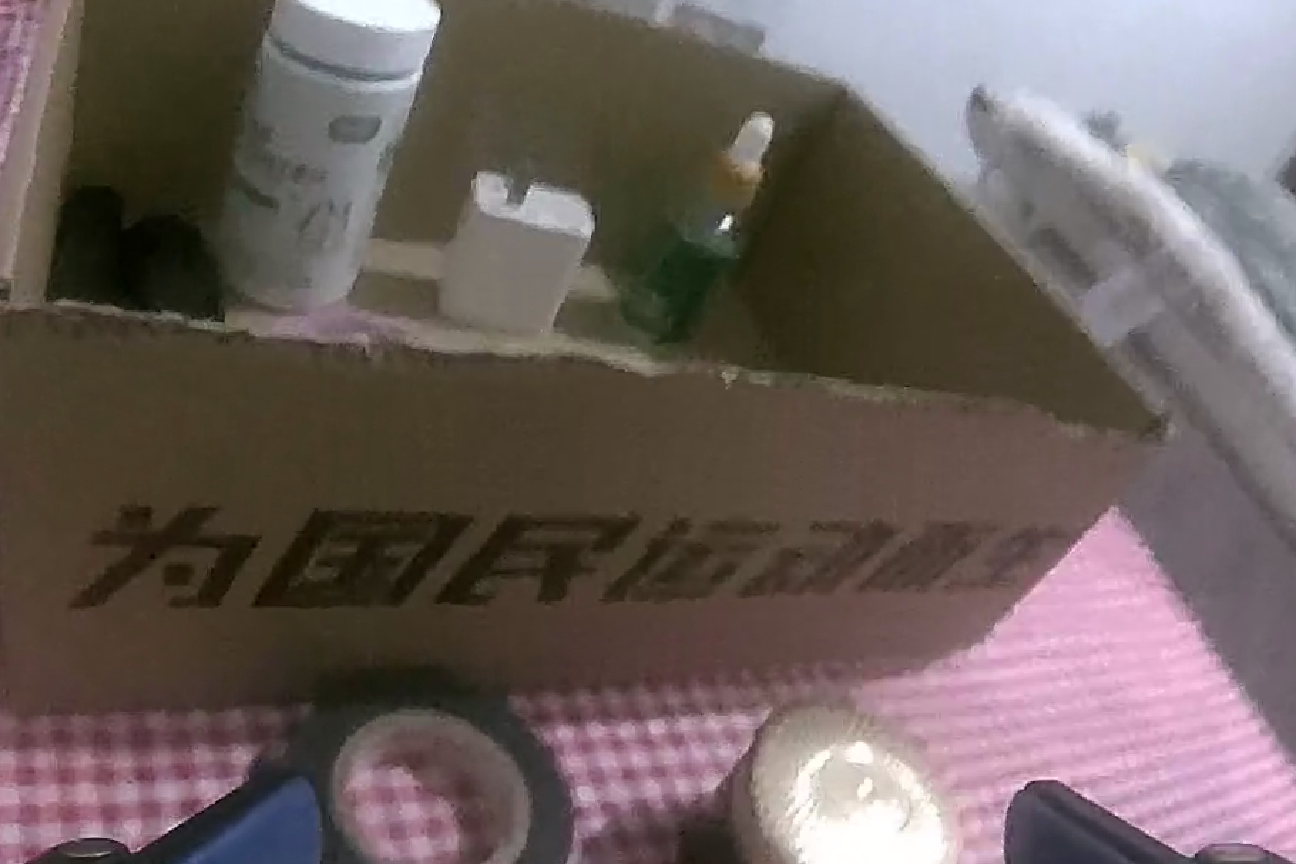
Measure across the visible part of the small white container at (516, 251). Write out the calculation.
Real span ≈ 4.5 cm
Opposite edges: (450, 240), (577, 275)
Apparent span = √((577 - 450)² + (275 - 240)²) = 132 px
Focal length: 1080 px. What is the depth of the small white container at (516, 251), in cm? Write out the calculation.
Distance = focal length · real span / apparent span = 1080 · 4.5 / 132 = 36.8 cm
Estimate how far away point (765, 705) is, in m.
0.301
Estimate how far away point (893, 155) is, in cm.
38.8
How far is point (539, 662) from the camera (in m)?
0.259
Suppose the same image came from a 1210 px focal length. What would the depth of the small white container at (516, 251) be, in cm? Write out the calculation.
Distance = focal length · real span / apparent span = 1210 · 4.5 / 132 = 41.2 cm
